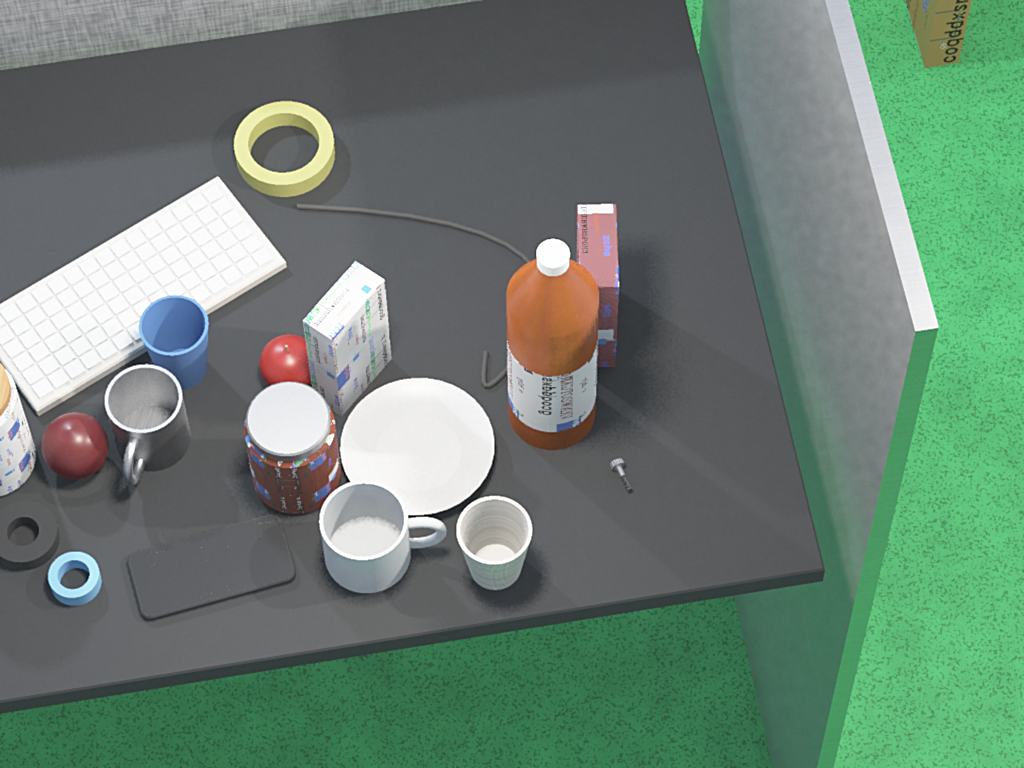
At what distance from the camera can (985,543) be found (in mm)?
3892

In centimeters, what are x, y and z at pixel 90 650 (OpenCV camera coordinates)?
(-41.0, 25.9, 289.9)

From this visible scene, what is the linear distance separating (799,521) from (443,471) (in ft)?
1.177

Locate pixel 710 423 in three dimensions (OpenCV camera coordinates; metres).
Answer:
(0.201, 0.040, 3.013)

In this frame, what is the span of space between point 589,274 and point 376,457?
32.5 cm

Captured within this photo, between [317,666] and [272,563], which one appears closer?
[272,563]

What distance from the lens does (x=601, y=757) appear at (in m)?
3.754

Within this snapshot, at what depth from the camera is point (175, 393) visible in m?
2.974

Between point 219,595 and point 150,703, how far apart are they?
916 millimetres

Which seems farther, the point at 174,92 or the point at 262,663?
the point at 174,92

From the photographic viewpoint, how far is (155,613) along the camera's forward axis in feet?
9.542

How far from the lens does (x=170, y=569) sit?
2.931 meters

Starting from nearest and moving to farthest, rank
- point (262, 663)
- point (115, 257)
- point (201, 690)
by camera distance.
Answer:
1. point (262, 663)
2. point (115, 257)
3. point (201, 690)

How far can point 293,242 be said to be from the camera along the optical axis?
312.0cm

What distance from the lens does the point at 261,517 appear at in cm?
295.8

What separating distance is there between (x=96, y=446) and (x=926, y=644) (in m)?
1.317

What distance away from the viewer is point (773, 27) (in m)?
2.948
